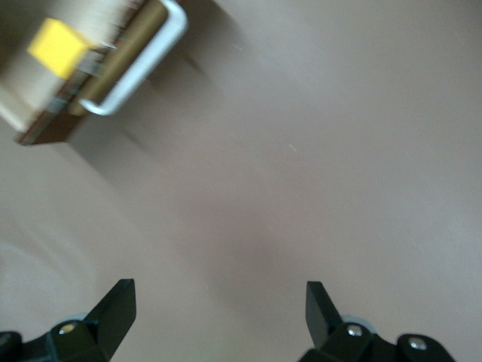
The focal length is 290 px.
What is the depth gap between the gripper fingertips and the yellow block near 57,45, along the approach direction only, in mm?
Approx. 201 mm.
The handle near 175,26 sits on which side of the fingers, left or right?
Left.
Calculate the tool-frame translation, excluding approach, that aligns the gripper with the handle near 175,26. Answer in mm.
Left: 68 mm, then up: 222 mm.
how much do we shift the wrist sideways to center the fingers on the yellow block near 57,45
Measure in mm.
Left: 205 mm.
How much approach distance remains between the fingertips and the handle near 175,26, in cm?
Approx. 20.8 cm.
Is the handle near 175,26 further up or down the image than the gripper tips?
Up.
